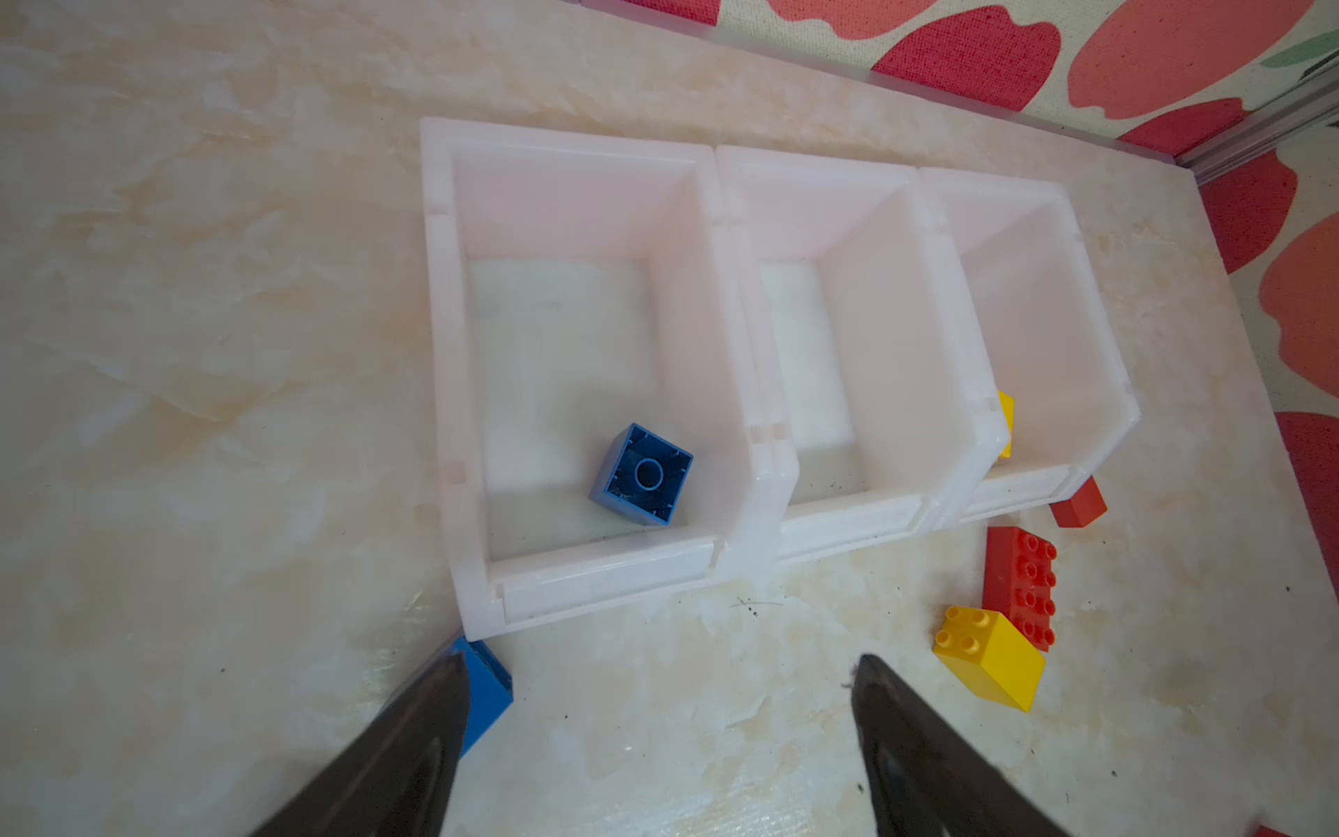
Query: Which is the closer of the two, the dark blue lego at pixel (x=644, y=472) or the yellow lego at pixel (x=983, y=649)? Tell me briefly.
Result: The dark blue lego sits closer.
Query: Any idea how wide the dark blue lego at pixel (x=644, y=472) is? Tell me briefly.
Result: I'd say 3.6 centimetres.
